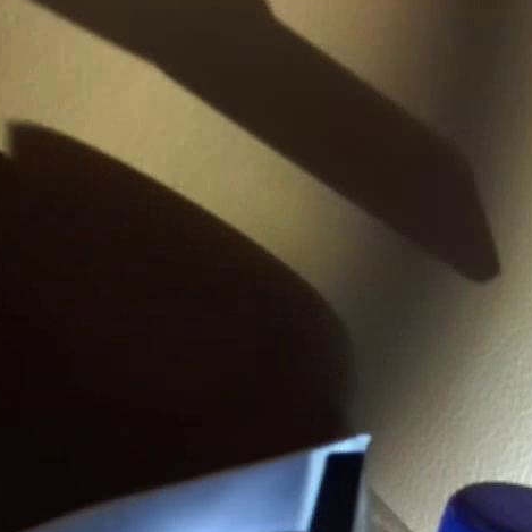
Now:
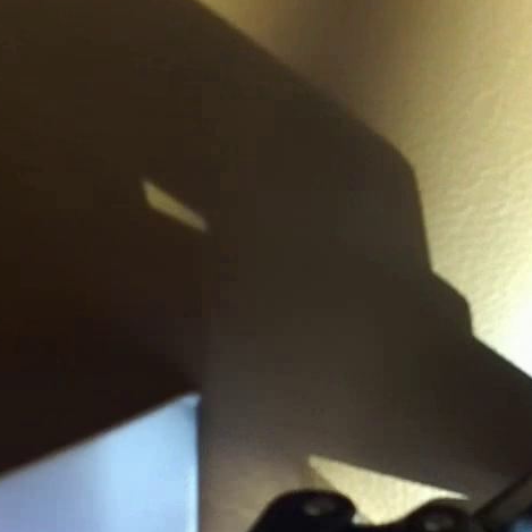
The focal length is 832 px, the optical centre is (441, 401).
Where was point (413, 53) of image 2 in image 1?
[501, 170]
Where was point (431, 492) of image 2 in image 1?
hidden
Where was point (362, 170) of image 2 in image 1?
[452, 255]
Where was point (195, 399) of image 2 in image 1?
moved
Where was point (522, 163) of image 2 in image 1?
out of view
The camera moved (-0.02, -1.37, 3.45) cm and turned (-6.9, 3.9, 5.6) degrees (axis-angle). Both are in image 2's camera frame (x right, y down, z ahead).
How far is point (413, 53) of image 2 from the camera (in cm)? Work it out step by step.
In image 1: (501, 170)
Lens distortion: small
Corrected for the turn = (501, 170) rotated by (6.9, -3.9, -5.6) degrees = (417, 56)
Shift in x = 417 − 413 = 4 px, too small to triangulate
Estimated depth ≈ 14.5 cm
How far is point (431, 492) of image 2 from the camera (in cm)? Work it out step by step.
In image 1: hidden, so can't triangulate
Estimated depth ≈ 17.0 cm
